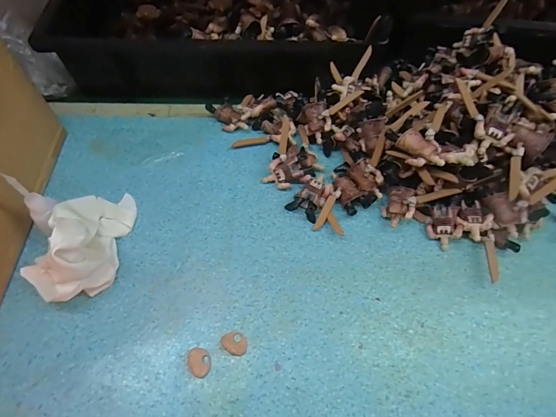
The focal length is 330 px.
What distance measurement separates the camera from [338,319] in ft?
1.071

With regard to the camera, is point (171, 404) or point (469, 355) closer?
point (171, 404)

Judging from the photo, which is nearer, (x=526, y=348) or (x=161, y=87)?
(x=526, y=348)

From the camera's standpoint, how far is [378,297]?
33.8 centimetres

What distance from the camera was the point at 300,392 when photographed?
0.294 m

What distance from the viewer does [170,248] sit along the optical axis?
356 mm

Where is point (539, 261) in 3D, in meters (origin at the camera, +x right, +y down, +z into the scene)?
(0.285, 0.058, 0.361)

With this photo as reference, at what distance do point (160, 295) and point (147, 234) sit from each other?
0.237 feet

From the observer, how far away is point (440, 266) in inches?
14.01

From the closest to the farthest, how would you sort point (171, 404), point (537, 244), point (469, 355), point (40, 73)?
point (171, 404) < point (469, 355) < point (537, 244) < point (40, 73)

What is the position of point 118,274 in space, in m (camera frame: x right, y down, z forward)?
(-0.163, 0.068, 0.338)

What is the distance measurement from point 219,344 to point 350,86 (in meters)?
0.320

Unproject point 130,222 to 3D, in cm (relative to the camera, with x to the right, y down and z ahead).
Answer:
(-16.4, 1.5, 36.7)

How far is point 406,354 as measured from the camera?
31.3 centimetres

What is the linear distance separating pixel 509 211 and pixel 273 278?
253mm

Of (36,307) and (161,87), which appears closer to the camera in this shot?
(36,307)

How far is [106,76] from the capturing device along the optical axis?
0.448 meters

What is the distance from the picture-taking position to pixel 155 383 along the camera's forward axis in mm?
290

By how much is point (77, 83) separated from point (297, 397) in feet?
1.555

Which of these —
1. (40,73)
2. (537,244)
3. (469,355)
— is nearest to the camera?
(469,355)

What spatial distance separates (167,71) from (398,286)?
0.402 m

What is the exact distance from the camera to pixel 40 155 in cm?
37.2

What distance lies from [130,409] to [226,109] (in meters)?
0.340
